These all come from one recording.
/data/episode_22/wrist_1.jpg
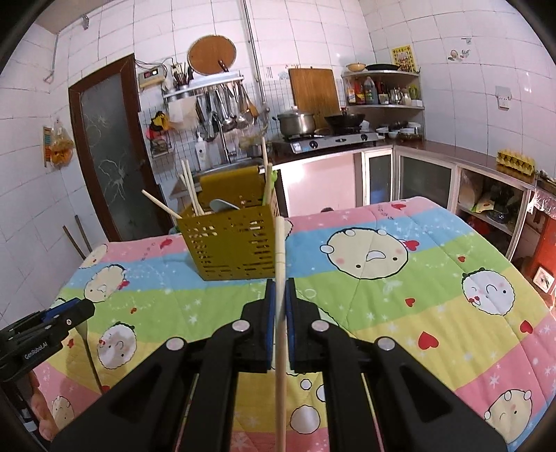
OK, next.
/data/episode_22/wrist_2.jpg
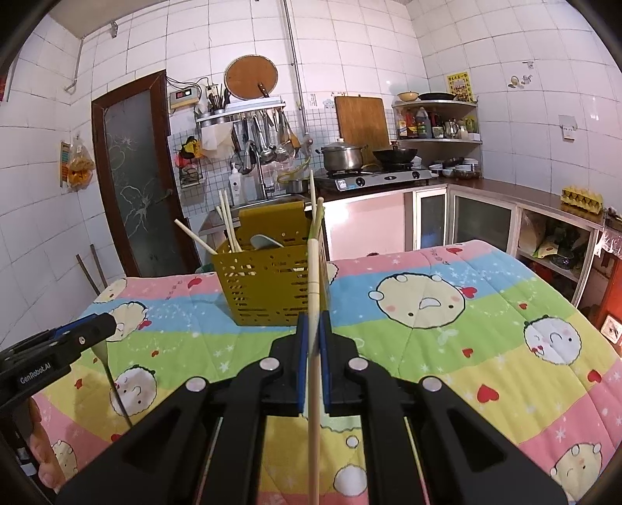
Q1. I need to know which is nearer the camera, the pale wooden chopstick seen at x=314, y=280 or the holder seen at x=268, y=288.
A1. The pale wooden chopstick

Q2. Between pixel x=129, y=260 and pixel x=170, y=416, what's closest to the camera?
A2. Pixel x=170, y=416

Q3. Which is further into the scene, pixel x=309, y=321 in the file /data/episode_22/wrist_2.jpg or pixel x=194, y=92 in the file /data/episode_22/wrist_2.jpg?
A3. Pixel x=194, y=92 in the file /data/episode_22/wrist_2.jpg

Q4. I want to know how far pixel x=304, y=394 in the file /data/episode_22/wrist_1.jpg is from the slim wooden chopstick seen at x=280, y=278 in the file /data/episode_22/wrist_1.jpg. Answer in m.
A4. 0.15 meters

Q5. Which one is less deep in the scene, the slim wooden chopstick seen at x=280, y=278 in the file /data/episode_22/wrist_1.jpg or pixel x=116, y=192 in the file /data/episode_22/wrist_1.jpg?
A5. The slim wooden chopstick seen at x=280, y=278 in the file /data/episode_22/wrist_1.jpg

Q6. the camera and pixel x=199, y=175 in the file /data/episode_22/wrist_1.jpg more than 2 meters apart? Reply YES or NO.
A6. NO

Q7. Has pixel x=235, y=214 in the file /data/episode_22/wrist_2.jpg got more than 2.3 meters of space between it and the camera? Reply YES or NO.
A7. NO

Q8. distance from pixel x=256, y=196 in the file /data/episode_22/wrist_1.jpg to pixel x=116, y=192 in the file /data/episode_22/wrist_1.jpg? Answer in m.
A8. 1.61 meters

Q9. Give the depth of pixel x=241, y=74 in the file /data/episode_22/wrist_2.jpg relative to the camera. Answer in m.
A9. 1.24 meters

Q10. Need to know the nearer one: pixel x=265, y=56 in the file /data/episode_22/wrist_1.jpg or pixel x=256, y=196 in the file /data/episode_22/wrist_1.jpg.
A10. Pixel x=256, y=196 in the file /data/episode_22/wrist_1.jpg

